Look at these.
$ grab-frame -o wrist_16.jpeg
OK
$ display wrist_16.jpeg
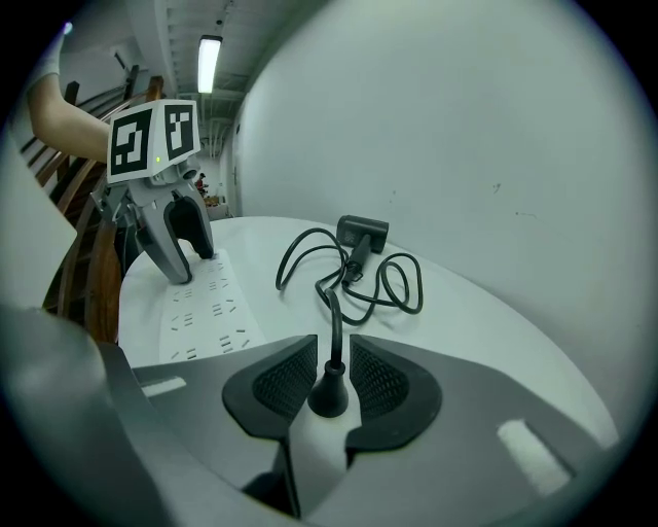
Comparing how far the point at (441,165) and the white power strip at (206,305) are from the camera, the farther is the point at (441,165).
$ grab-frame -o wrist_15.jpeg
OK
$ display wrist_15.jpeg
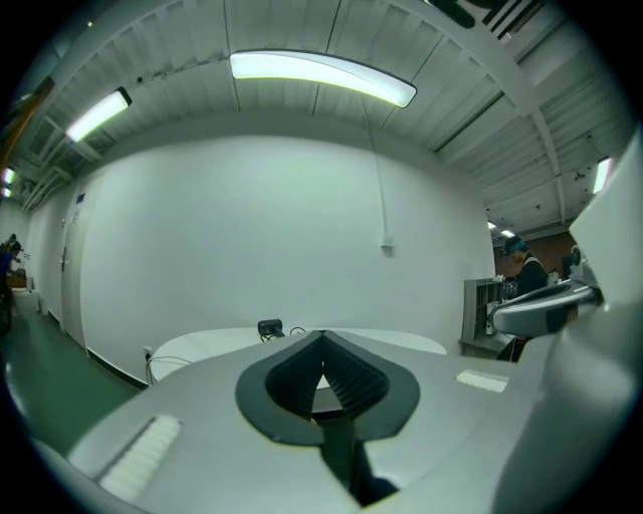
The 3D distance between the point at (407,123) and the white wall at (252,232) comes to 71.5 in.
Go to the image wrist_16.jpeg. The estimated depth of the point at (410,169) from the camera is 13.3 in.
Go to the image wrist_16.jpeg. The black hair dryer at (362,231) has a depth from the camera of 13.3 in.
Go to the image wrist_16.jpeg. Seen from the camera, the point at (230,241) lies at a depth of 12.6 in.
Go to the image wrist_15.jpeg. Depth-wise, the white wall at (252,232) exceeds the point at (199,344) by 17.8 in.
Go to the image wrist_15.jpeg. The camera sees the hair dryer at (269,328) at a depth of 27.3 in.
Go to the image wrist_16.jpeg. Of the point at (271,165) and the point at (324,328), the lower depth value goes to the point at (324,328).
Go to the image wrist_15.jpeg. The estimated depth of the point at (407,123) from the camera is 45.3 in.
